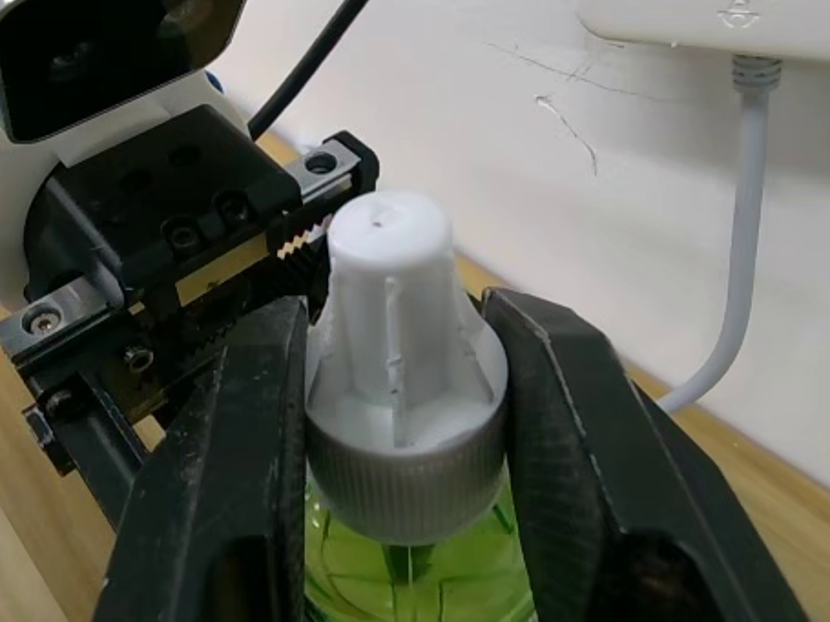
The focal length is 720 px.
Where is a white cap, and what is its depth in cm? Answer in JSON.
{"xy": [405, 365], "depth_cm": 8.0}
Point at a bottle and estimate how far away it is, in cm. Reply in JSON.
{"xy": [402, 429], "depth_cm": 8.1}
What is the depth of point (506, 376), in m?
0.084
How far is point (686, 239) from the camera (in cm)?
29.9
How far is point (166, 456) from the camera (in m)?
0.067
